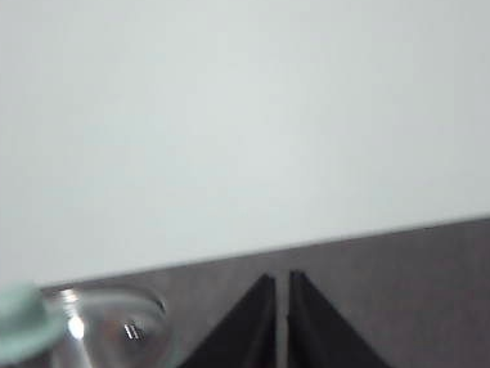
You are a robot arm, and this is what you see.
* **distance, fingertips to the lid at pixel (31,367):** 276 millimeters
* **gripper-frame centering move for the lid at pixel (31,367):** left by 144 millimeters, down by 166 millimeters
